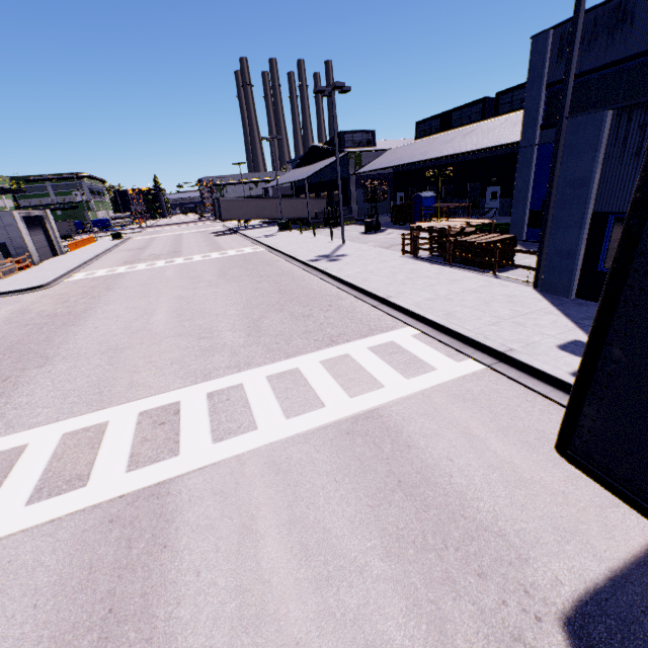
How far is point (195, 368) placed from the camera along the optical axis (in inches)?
342

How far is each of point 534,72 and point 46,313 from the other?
27.1 m

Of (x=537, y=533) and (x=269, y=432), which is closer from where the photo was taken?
(x=537, y=533)

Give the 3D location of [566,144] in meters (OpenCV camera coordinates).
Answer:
(6.79, -5.03, 9.07)

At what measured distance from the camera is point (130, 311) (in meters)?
14.3

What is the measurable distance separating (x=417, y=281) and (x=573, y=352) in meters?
6.79

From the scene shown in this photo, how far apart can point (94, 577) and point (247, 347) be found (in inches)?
242

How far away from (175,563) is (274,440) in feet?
7.28

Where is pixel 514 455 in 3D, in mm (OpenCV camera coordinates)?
(2941, 2020, 4992)

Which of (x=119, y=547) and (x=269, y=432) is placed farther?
(x=269, y=432)

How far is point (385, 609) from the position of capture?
11.0 ft

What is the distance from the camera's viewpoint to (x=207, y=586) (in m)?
3.70

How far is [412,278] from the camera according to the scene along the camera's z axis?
1370 centimetres

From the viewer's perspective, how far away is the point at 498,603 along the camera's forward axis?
10.8 ft

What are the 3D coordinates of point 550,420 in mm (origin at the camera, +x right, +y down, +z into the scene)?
(3912, 1672, 5602)

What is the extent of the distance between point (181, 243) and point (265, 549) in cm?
4007

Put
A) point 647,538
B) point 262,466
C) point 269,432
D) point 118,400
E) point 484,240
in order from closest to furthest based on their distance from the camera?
point 647,538 < point 262,466 < point 269,432 < point 118,400 < point 484,240

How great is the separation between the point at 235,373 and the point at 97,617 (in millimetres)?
5092

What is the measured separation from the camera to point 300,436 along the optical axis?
5.83 m

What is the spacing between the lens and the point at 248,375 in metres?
8.06

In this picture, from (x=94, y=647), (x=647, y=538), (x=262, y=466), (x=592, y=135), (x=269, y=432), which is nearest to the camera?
(x=94, y=647)

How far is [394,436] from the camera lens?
5.61 metres

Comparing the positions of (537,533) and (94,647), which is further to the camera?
(537,533)
